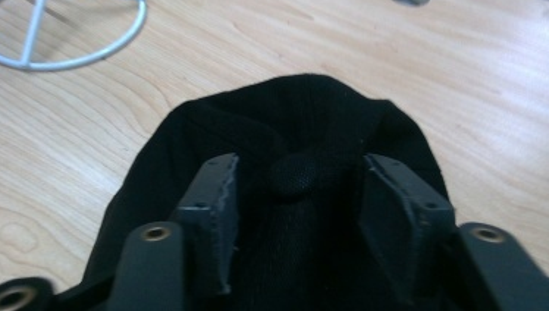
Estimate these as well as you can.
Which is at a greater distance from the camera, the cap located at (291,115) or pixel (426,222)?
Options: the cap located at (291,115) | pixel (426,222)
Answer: the cap located at (291,115)
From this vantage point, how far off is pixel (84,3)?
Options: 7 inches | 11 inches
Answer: 11 inches
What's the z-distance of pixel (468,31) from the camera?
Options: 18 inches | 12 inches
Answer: 12 inches
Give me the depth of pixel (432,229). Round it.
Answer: 3 inches
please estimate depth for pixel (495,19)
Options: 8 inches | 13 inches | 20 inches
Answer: 13 inches
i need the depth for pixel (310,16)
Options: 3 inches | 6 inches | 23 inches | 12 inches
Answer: 12 inches
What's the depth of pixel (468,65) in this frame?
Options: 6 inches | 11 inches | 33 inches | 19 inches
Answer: 11 inches
